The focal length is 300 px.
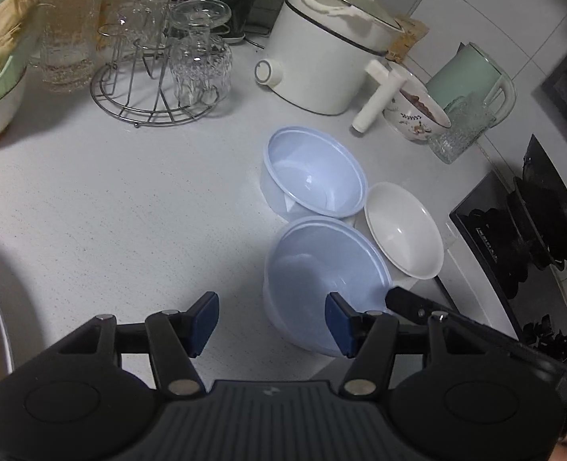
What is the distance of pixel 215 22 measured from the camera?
230 mm

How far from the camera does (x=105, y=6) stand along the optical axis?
0.23 m

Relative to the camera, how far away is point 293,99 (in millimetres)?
413

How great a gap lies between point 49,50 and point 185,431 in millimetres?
378

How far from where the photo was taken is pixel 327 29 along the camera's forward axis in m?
0.31

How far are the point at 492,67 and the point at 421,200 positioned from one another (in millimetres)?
420

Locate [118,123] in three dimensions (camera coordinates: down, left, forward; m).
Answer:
(-0.117, 0.179, 0.277)

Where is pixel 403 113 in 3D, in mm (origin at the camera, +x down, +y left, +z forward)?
(-207, -216, 477)

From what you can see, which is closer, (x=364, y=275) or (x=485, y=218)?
(x=364, y=275)

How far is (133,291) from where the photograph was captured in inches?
8.10

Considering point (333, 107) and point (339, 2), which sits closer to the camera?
point (339, 2)

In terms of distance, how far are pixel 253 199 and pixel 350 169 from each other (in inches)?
4.62

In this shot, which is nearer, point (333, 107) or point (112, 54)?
point (112, 54)

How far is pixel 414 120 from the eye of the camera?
18.51 inches

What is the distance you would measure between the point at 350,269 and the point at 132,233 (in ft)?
0.62

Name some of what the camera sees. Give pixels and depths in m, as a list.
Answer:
- white electric pot (325, 46): 0.332 m
- white bowl (403, 230): 0.354 m

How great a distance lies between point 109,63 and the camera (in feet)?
0.99

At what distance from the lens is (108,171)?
245mm
